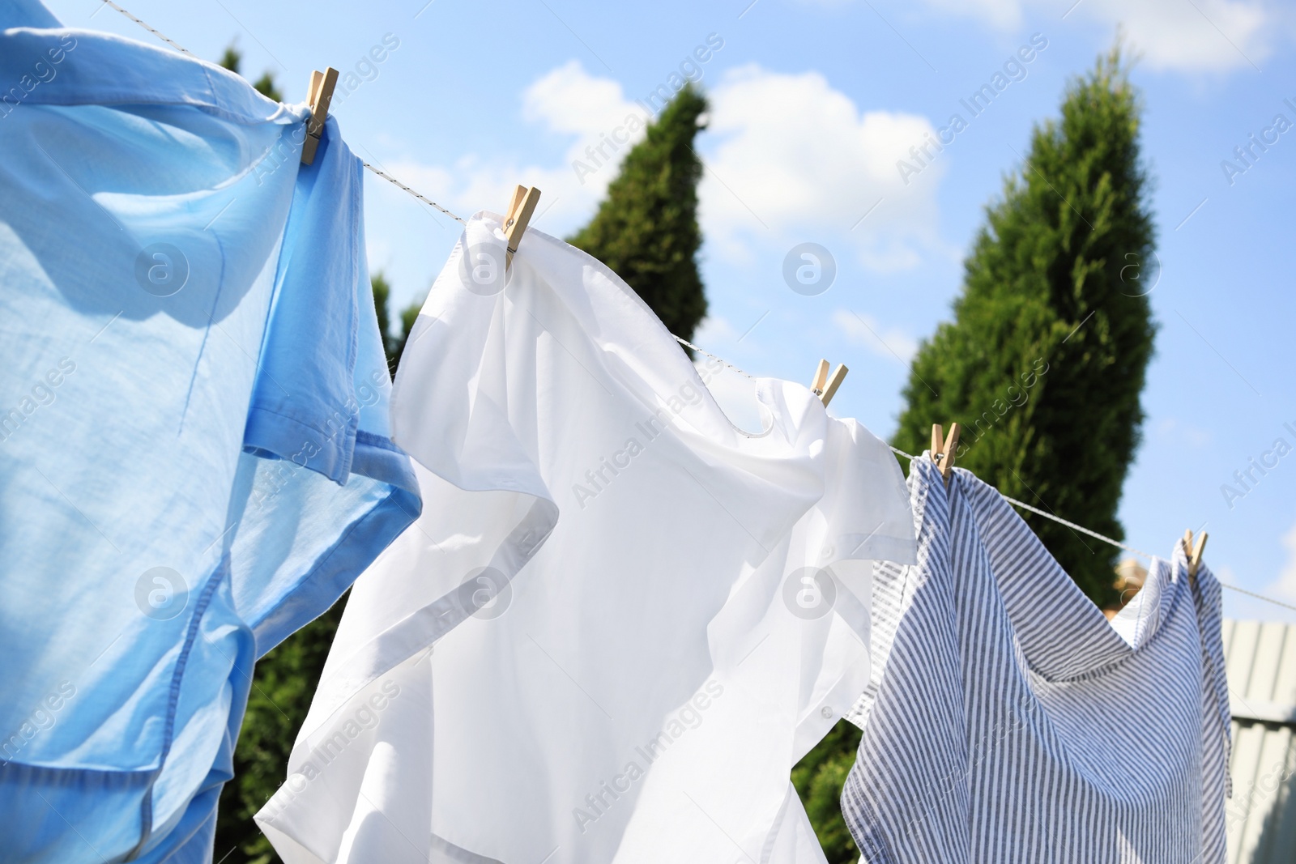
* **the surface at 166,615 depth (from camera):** 907 millimetres.
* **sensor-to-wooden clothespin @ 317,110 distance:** 1025 millimetres.
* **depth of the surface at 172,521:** 918 millimetres.
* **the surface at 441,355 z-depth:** 1032 millimetres.
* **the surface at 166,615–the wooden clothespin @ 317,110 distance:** 365 millimetres.
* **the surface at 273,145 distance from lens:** 1008 millimetres.
